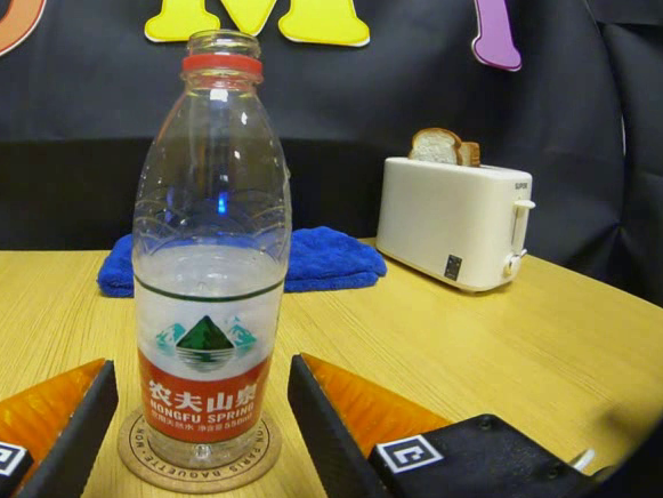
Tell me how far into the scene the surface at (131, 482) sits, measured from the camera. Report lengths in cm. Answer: It's about 12.4 cm away.
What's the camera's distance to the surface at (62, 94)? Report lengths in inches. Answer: Around 13.3 in.
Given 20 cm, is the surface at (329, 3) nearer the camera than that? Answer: No.
